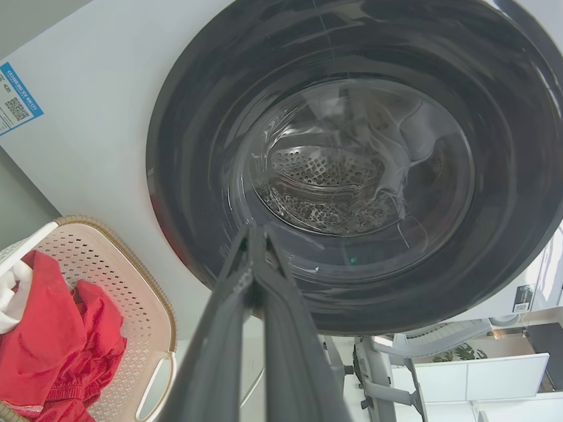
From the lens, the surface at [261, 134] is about 36.5 centimeters away.
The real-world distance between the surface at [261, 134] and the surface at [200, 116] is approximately 7.8 centimeters.
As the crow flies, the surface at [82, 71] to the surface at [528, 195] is 51.8 centimeters.
